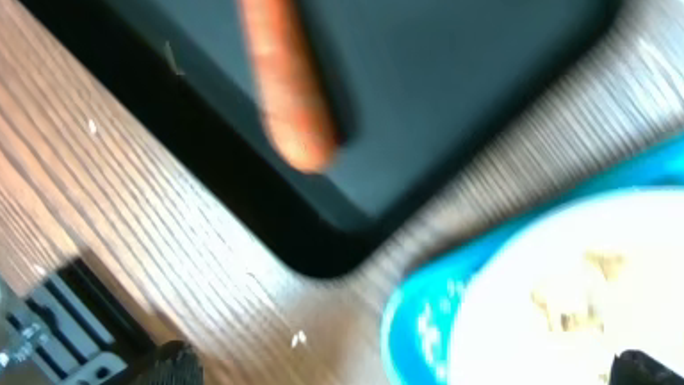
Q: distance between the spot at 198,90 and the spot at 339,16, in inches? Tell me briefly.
Roughly 3.3 inches in a straight line.

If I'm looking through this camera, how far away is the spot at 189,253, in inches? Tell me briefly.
Depth: 13.1 inches.

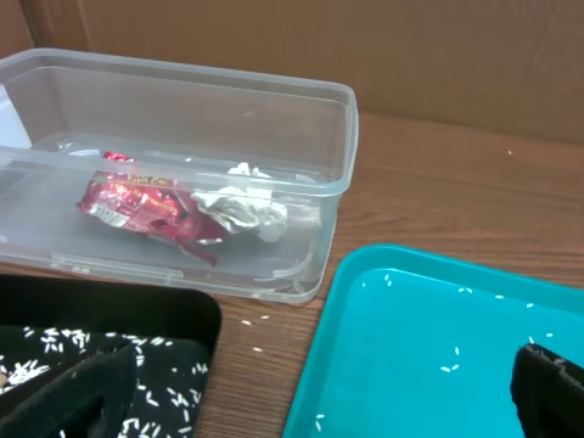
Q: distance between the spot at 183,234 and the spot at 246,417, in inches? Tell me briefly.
Roughly 5.6 inches in a straight line.

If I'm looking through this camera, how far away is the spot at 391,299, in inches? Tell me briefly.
Depth: 12.0 inches.

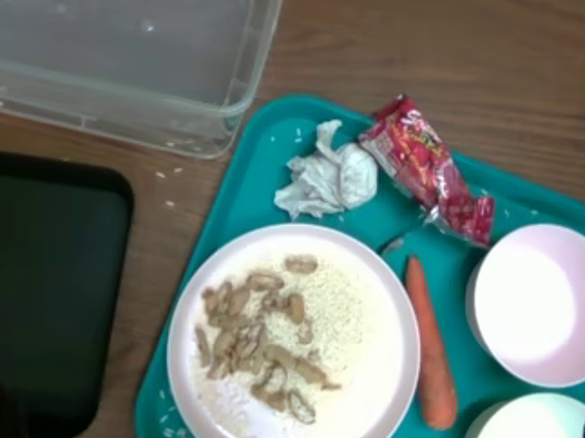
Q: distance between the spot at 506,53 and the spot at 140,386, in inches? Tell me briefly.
Roughly 16.3 inches in a straight line.

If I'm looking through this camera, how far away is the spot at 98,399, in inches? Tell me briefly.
Depth: 16.9 inches.

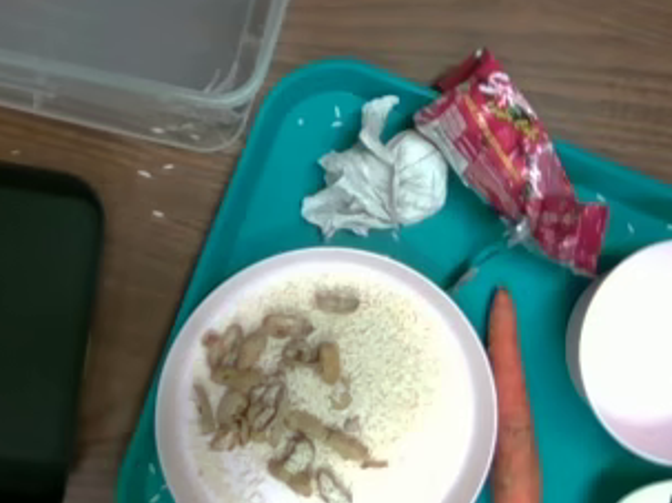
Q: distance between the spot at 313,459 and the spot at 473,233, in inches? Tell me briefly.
Roughly 6.2 inches in a straight line.

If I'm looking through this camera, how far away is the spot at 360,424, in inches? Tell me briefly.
Depth: 15.7 inches.

